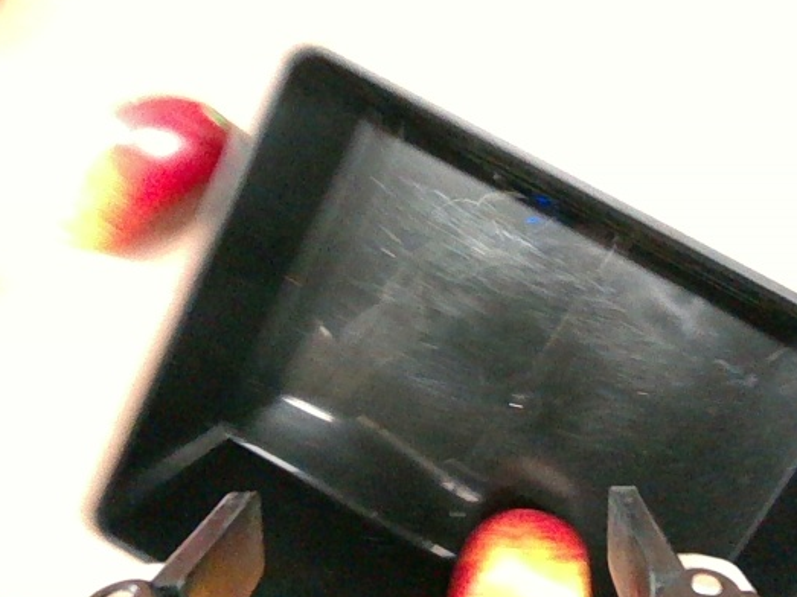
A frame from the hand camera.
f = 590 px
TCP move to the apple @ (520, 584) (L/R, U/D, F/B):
Right: 1.3 in / down: 3.8 in / forward: 4.5 in
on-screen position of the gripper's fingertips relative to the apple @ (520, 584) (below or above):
Above
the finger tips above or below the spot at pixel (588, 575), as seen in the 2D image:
Above
